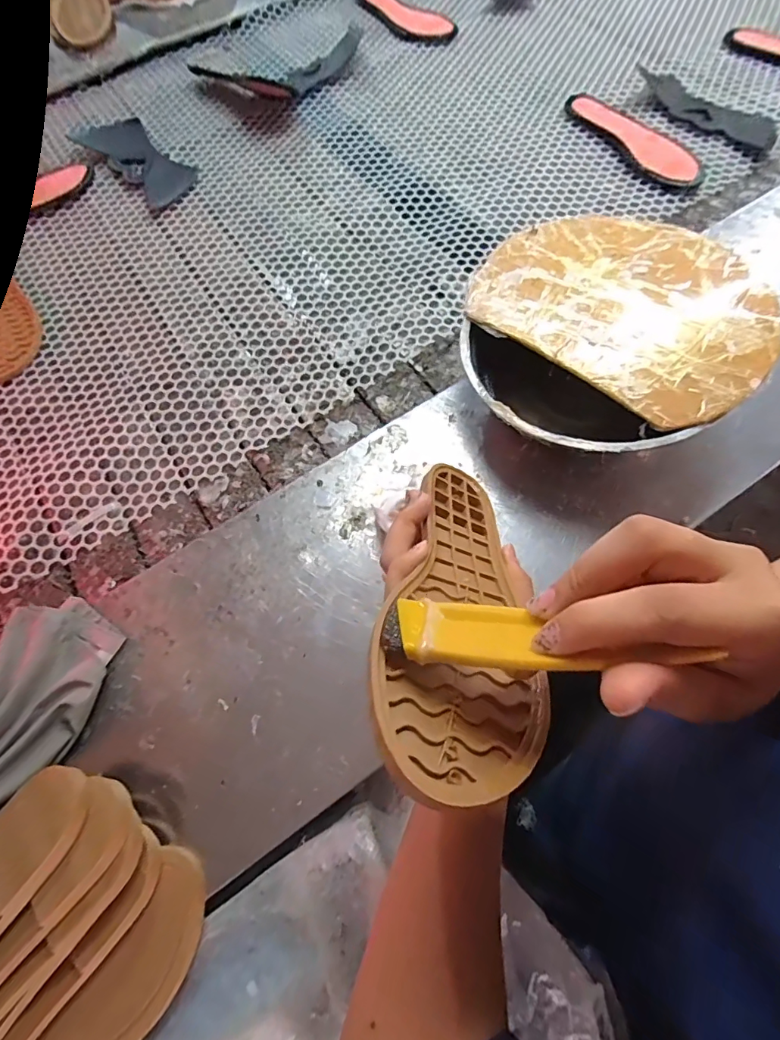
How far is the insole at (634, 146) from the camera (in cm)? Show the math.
Edge pixels: (565, 105), (701, 180)
Real size ≈ 20.6 cm
Apparent size = sqrt((701 - 565)^2 + (180 - 105)^2) = 155 px
Focal length ≈ 460 px
Distance from the camera = focal length * real size / apparent size = 460 * 20.6 / 155 = 61.1 cm
